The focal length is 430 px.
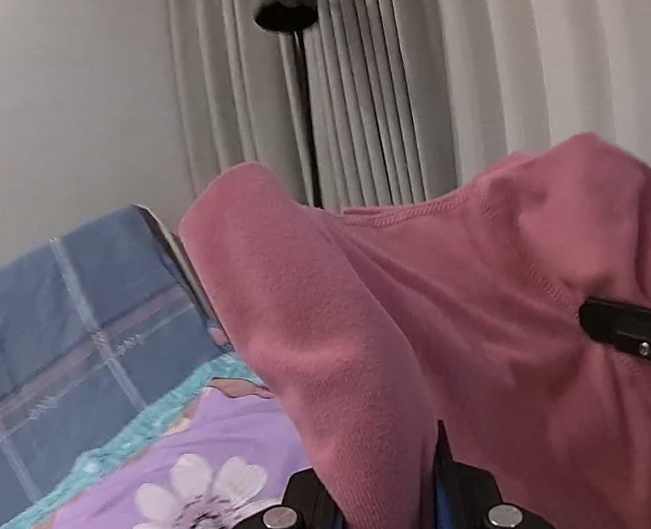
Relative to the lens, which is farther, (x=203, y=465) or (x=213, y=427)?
(x=213, y=427)

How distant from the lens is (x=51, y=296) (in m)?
0.861

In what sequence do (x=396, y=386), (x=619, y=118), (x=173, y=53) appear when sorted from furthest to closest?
(x=173, y=53) > (x=619, y=118) > (x=396, y=386)

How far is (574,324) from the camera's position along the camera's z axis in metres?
0.150

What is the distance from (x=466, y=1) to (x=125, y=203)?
106.6 centimetres

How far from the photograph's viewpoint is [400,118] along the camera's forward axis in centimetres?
85.5

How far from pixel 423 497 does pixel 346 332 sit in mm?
45

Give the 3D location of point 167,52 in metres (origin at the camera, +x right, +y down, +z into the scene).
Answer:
(-0.572, -0.748, 1.314)

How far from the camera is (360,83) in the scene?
89.2cm

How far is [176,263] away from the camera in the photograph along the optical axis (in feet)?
3.506

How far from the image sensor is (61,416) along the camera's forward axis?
73.9cm

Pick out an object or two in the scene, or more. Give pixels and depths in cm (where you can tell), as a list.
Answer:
- small pink garment (456, 320): 15.0 cm
- pale curtains (539, 46): 70.0 cm
- blue checked blanket (14, 348)
- black floor lamp (287, 2): 71.7 cm
- purple flowered bedspread (97, 520): 46.2 cm

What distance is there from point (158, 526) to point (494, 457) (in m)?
0.507

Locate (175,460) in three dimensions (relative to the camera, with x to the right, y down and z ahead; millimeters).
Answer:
(-237, 282, 575)

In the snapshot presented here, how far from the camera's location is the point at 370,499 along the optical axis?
0.082 metres

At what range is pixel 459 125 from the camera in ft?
2.759

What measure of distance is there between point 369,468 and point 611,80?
2.752 ft

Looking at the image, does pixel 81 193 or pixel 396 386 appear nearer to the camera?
pixel 396 386
